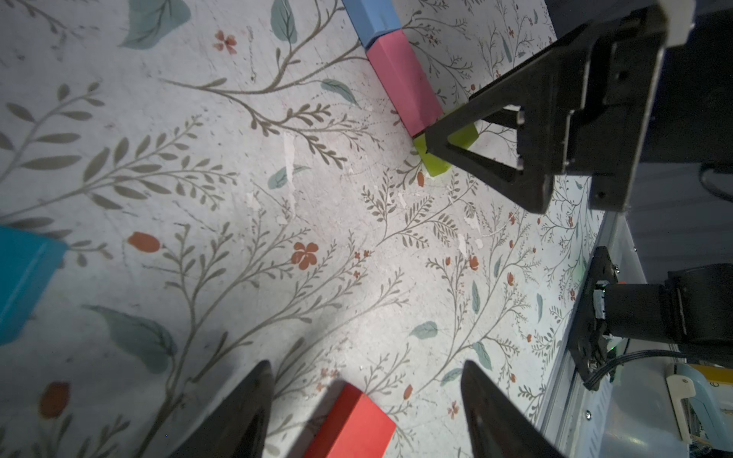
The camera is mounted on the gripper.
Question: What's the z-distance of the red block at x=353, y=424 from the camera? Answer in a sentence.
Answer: The depth of the red block at x=353, y=424 is 11.6 cm.

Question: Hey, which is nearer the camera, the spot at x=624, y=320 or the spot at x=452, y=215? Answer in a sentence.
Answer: Of the spot at x=624, y=320 and the spot at x=452, y=215, the lower depth value goes to the spot at x=452, y=215.

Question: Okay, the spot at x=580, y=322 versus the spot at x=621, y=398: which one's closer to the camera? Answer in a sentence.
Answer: Checking the spot at x=580, y=322 against the spot at x=621, y=398, the one with less depth is the spot at x=580, y=322.

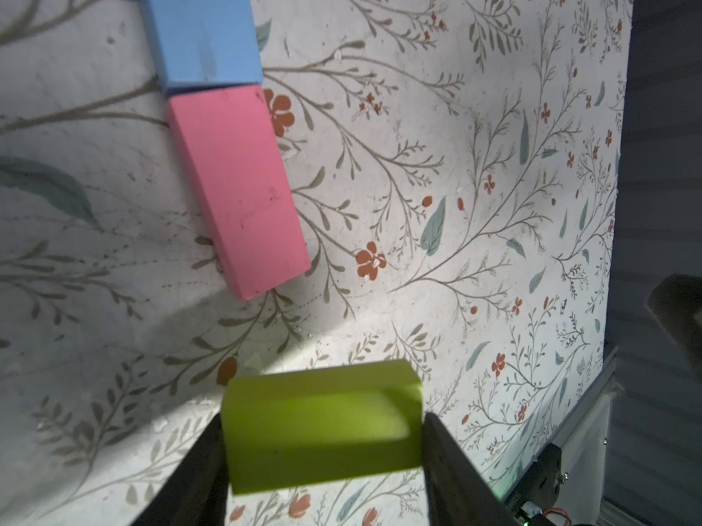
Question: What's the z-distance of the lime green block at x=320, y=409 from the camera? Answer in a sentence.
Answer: The depth of the lime green block at x=320, y=409 is 8.3 cm.

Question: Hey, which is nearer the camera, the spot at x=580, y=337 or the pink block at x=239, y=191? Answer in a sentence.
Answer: Of the spot at x=580, y=337 and the pink block at x=239, y=191, the lower depth value goes to the pink block at x=239, y=191.

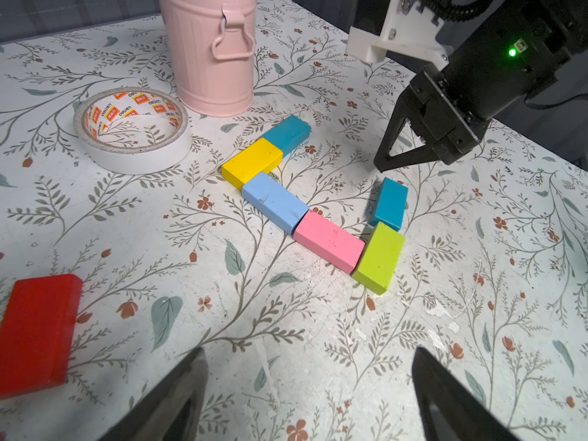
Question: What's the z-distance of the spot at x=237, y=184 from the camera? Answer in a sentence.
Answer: The depth of the spot at x=237, y=184 is 24.4 cm.

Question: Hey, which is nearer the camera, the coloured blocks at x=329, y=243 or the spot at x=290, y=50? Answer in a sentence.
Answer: Of the coloured blocks at x=329, y=243 and the spot at x=290, y=50, the lower depth value goes to the coloured blocks at x=329, y=243.

